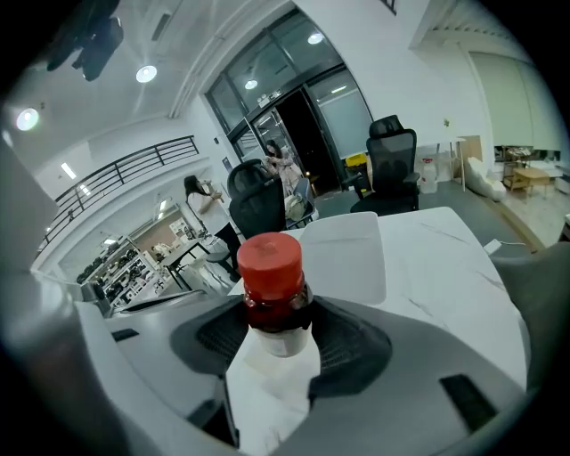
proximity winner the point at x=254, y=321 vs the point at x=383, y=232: the point at x=254, y=321
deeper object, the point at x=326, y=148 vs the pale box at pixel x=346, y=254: the point at x=326, y=148
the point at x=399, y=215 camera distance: 36.1 cm
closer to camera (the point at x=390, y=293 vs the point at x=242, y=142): the point at x=390, y=293
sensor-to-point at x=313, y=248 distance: 30.0 cm
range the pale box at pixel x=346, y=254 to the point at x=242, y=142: 431.1 cm
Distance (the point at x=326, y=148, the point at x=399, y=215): 283.0 cm
